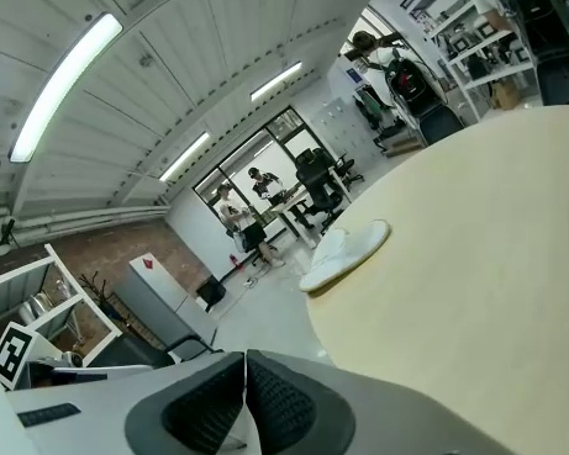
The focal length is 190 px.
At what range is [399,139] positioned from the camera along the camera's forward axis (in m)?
4.16

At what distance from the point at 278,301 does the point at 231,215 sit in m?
1.71

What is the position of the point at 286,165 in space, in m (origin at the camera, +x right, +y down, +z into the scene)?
(0.094, -1.702, 5.207)

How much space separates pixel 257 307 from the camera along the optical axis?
7.919ft

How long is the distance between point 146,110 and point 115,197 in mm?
1842

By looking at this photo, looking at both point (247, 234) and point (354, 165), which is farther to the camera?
point (354, 165)

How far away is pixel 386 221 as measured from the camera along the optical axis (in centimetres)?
49.8

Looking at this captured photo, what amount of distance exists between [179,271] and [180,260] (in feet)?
1.51

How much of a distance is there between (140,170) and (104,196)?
806mm

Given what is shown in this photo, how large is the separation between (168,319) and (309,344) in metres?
1.80

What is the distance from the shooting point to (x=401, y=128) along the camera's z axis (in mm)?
4577

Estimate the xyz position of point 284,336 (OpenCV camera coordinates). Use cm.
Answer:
(3.0, 100.5, 156.9)

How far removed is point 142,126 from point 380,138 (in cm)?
541.2

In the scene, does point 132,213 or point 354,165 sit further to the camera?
point 354,165

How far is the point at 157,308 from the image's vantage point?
185.9cm

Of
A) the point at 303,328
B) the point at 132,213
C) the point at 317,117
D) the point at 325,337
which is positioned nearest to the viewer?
the point at 325,337

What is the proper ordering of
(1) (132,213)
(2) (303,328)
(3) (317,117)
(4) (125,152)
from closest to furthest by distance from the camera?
(2) (303,328) → (4) (125,152) → (1) (132,213) → (3) (317,117)

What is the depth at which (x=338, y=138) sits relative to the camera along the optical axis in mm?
4683

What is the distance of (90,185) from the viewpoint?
1928 mm

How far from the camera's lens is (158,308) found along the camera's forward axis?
6.106 feet

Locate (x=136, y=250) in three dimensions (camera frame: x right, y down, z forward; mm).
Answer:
(-2765, 353, 2821)

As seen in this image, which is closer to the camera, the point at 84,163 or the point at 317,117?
the point at 84,163

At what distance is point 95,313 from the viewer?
93.2cm
